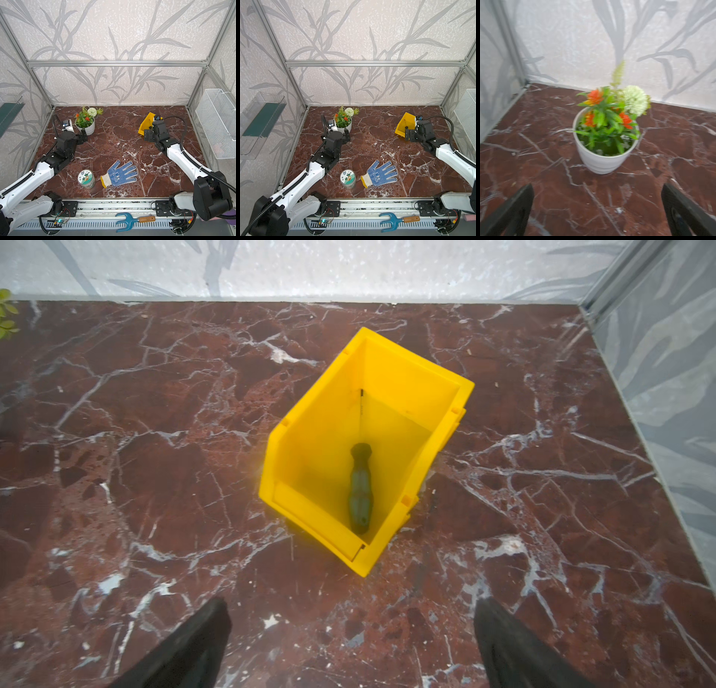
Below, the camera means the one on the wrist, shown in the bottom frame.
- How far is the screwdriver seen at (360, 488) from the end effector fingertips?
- About 151 mm.
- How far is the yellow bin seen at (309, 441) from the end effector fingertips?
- About 187 mm.
